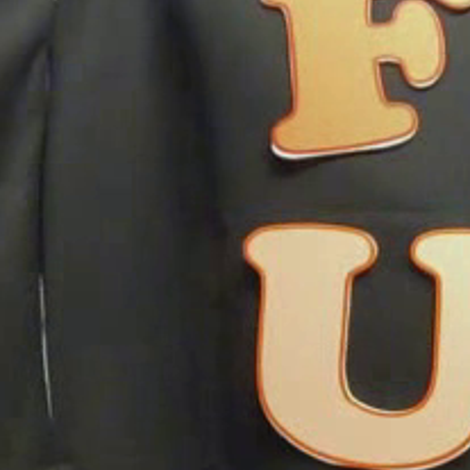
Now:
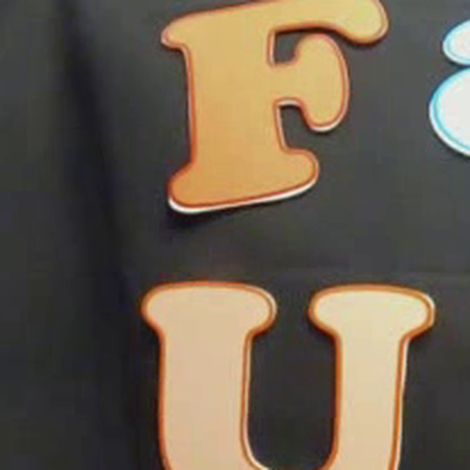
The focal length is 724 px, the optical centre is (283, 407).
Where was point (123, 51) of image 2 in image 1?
[220, 9]
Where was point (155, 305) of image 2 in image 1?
[257, 245]
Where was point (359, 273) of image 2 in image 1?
[458, 218]
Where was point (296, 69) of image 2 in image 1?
[394, 29]
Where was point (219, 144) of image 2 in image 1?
[320, 95]
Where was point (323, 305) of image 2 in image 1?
[424, 246]
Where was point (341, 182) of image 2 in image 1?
[439, 135]
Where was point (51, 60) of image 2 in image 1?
[146, 16]
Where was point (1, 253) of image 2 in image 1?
[99, 197]
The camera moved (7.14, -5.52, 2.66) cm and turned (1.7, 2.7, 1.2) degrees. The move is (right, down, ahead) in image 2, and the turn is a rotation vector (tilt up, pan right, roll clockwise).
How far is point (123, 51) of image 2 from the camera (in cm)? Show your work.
In image 1: (220, 9)
Lens distortion: too large to triangulate
Depth ~ 80.6 cm
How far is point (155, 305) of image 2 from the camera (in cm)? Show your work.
In image 1: (257, 245)
Lens distortion: too large to triangulate
Depth ~ 81.6 cm
